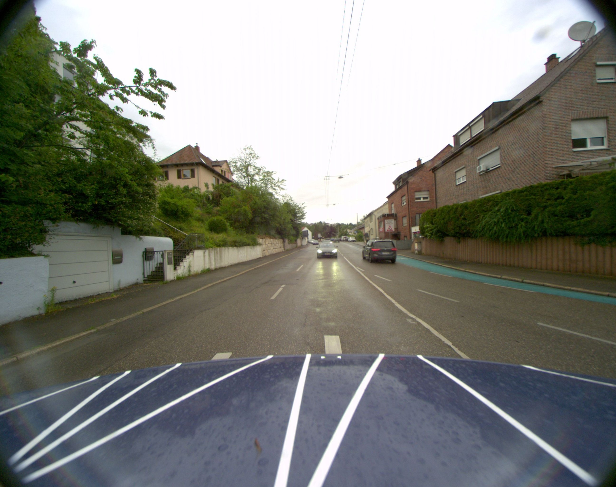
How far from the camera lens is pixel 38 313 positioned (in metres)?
5.43

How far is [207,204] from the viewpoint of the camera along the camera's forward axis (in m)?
24.9

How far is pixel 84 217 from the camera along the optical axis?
764 cm

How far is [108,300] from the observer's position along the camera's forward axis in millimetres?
7431

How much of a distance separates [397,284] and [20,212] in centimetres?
1090

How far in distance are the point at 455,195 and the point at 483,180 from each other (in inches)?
132

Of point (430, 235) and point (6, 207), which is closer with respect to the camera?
point (6, 207)

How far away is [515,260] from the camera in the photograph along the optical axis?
11.1 m

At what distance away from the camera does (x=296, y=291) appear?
7.64m

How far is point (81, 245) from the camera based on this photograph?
7444 mm

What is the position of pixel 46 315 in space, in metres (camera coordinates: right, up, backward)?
(-6.74, -1.78, -5.55)

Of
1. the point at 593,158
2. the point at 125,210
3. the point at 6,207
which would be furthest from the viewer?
the point at 593,158

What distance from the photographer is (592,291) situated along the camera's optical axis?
6947 millimetres

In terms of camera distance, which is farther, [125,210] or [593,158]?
[593,158]

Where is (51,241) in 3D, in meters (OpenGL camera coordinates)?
(-7.87, 0.13, -6.62)

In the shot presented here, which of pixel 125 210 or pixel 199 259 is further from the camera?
pixel 199 259

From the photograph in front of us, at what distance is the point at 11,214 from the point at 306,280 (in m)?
8.52

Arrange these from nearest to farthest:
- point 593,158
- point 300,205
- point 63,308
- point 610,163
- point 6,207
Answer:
point 6,207 → point 63,308 → point 610,163 → point 593,158 → point 300,205

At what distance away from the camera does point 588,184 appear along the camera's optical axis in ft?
27.5

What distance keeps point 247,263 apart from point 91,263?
37.0 ft

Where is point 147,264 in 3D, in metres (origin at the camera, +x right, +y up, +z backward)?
(-7.67, -0.89, -10.24)

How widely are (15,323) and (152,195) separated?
5.71m

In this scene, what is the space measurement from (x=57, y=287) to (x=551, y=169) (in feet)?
70.6
